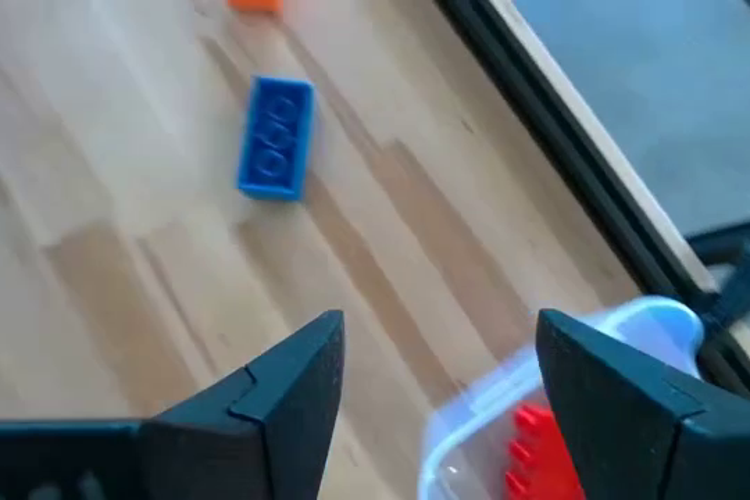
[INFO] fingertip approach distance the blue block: 160 millimetres
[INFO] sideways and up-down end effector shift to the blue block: Left 81 millimetres, up 28 millimetres
